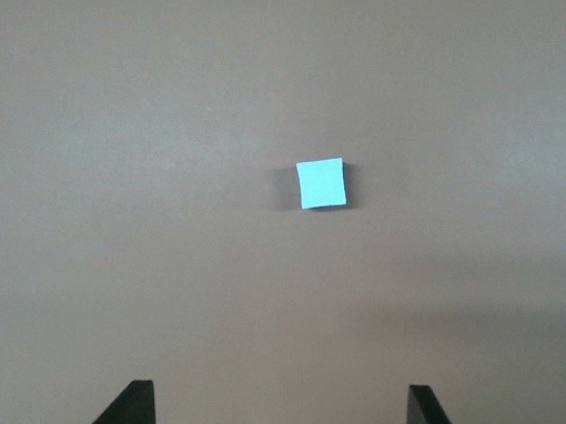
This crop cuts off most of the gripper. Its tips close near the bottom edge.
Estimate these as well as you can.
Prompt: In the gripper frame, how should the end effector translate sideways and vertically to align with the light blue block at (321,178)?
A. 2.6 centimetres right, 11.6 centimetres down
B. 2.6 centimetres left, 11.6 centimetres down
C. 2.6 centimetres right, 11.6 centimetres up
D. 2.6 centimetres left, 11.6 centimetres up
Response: C

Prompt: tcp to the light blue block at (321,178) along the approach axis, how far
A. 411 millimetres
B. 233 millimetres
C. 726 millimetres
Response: A

